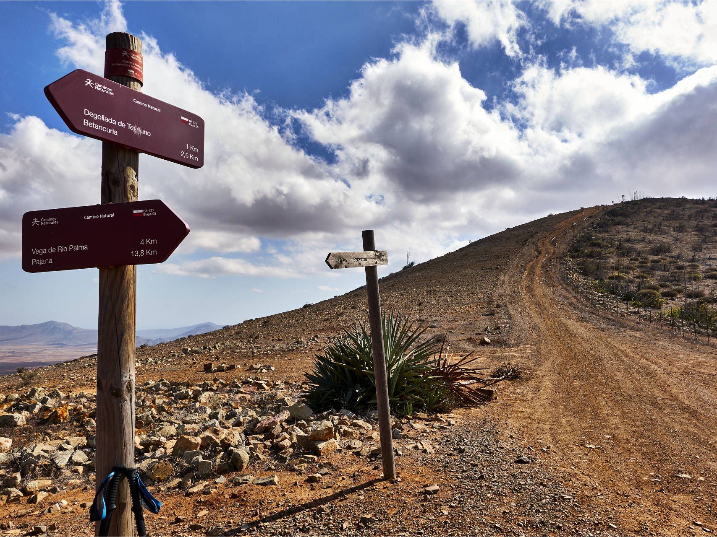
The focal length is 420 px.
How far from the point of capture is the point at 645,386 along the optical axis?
9004 mm

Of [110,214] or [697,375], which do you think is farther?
[697,375]

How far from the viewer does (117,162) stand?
2.99m

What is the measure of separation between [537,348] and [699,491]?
9.46m

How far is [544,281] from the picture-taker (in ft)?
90.2

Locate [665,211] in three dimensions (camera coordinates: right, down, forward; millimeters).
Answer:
(35967, -6635, 48323)

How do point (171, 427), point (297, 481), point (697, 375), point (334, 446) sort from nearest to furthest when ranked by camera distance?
point (297, 481) → point (334, 446) → point (171, 427) → point (697, 375)

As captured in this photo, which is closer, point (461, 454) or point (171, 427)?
point (461, 454)

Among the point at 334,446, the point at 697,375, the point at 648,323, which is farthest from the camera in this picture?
the point at 648,323

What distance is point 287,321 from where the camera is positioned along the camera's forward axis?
24064 mm

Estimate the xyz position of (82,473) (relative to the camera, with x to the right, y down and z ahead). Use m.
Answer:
(-3.39, 2.53, 5.37)

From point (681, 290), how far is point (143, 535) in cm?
2840

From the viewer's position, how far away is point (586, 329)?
53.7 ft

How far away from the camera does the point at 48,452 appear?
5.78 metres

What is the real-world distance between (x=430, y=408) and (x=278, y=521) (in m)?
3.99

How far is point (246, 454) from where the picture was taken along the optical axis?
17.1 ft

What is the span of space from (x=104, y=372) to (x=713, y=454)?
7111mm

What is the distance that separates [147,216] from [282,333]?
18.0 meters

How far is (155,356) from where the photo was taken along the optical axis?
1699 cm

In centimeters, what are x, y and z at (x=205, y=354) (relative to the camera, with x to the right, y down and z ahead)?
(-592, 333, 1671)

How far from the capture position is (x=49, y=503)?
15.1 ft

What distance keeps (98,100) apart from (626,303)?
25.1 meters

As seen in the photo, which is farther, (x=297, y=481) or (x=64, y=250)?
(x=297, y=481)
